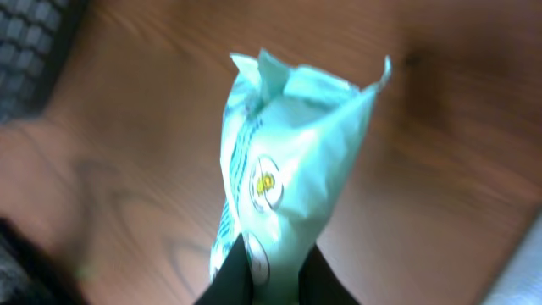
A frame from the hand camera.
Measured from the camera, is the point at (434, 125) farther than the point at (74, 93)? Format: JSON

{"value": false}

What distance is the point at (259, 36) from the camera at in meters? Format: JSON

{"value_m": 0.304}

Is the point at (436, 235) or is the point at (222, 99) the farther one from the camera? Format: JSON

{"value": "point at (222, 99)"}

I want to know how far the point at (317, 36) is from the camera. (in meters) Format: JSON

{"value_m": 0.278}

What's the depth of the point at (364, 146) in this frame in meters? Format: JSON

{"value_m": 0.253}

